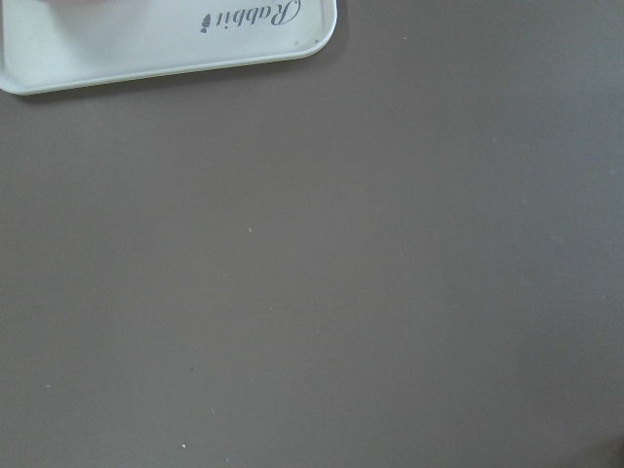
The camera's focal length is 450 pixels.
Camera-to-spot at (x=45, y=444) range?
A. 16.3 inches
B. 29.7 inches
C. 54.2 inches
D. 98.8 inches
A. 16.3 inches
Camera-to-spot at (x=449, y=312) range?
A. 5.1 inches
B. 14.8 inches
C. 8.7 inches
B. 14.8 inches
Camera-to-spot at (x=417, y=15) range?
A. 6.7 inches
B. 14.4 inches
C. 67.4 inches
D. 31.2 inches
B. 14.4 inches
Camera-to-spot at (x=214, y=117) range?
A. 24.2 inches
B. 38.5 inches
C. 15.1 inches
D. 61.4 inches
C. 15.1 inches
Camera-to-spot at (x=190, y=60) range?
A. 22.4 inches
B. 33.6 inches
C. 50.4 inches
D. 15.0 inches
D. 15.0 inches
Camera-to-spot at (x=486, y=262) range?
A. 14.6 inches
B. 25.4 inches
A. 14.6 inches
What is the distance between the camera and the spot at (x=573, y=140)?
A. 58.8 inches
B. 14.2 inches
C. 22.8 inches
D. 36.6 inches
B. 14.2 inches
